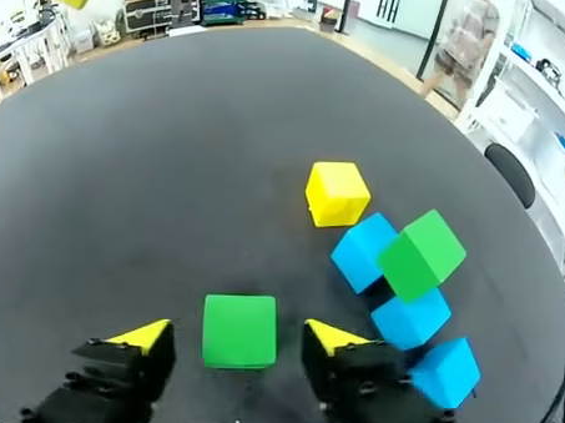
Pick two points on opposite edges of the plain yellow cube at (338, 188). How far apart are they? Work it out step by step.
True span ≈ 4.2 cm
Endpoints: (338, 161), (338, 226)
Apparent span = 226 - 161 = 65 px
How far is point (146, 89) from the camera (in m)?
0.25
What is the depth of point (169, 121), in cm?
21.8
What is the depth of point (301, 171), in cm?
19.3
